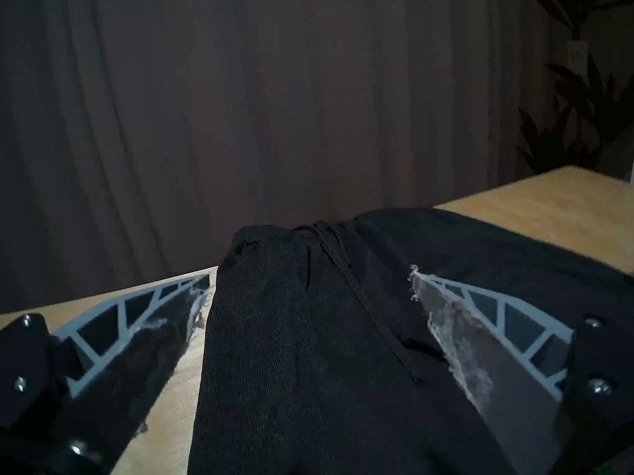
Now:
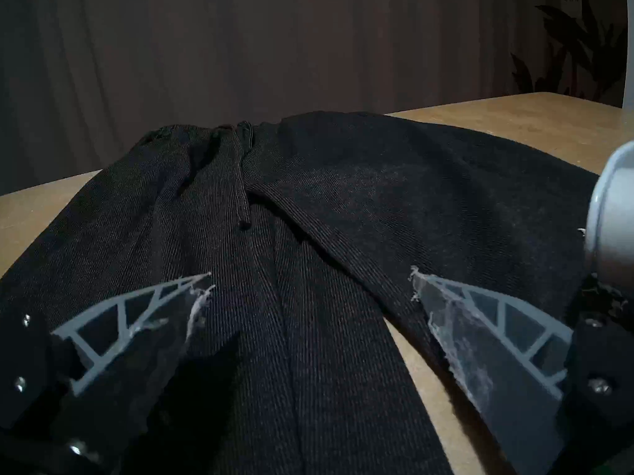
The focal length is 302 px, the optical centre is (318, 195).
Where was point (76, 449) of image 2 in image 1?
on the gripper
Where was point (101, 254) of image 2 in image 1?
[293, 424]
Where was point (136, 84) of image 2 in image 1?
[163, 146]
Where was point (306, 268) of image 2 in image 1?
hidden
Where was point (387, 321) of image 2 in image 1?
hidden
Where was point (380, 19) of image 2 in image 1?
[400, 81]
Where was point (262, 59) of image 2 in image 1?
[288, 121]
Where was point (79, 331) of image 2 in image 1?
on the gripper
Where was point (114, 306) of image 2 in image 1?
on the gripper
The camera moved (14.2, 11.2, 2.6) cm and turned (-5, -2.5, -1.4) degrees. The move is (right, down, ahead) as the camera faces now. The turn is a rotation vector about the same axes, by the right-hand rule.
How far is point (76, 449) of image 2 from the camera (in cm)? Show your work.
Same point in image 1: it moves with the camera, so can't triangulate
Depth by eye ~ 4.1 cm
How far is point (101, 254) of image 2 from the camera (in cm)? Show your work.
Same point in image 1: (293, 424)
Lens distortion: too large to triangulate
Depth by eye ~ 20.0 cm
